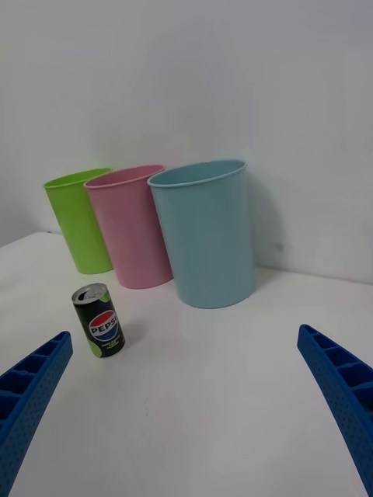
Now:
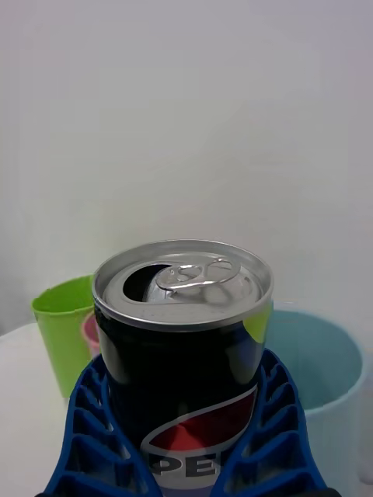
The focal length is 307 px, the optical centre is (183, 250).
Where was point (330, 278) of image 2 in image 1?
[237, 133]
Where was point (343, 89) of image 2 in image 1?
[235, 6]
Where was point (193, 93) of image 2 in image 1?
[148, 14]
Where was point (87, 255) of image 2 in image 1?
[79, 158]
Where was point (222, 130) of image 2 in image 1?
[168, 41]
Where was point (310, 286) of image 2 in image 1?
[227, 142]
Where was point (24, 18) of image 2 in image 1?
out of view
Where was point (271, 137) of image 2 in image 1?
[198, 43]
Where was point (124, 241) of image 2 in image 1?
[107, 138]
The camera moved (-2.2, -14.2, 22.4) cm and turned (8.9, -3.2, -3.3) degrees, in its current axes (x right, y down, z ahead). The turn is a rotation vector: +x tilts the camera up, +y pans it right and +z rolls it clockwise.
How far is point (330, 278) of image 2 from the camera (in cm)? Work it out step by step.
In image 1: (237, 133)
Lens distortion: small
With the camera's turn undone = (237, 133) rotated by (-8.9, 3.2, 3.3) degrees = (257, 188)
Disparity in y = 188 − 278 = -90 px
Pixels from centre = 188 − 250 = -62 px
Depth = (focal length × move down − pixels from centre × move ahead) / disparity = (307 × (-14.2) − (-62) × 22.4) / (-90) = (-4359.4 − (-1388.8)) / (-90) = -2970.6 / (-90) = 33.0 cm
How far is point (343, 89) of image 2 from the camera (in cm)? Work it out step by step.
In image 1: (235, 6)
Lens distortion: too large to triangulate
Depth ≈ 27.3 cm
